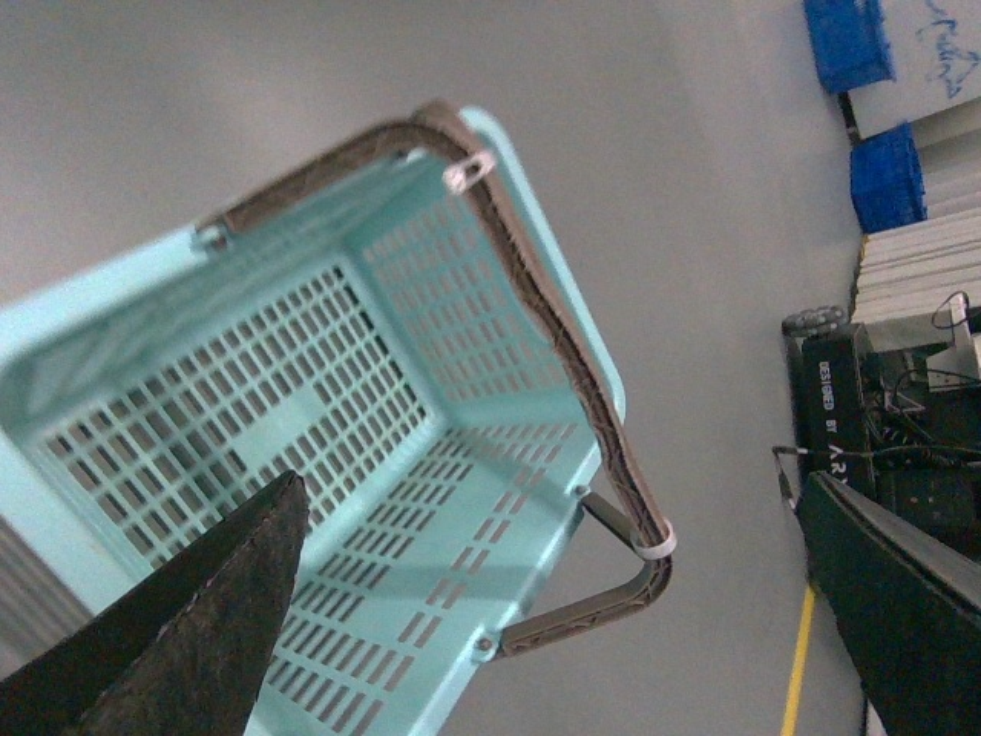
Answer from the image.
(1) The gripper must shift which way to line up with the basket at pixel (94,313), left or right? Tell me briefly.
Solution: From what I can see, left.
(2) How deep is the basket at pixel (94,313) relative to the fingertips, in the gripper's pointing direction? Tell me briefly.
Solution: Roughly 0.144 m.
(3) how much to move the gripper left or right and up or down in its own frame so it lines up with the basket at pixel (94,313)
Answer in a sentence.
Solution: Move the gripper 0.168 m to the left and 0.033 m down.
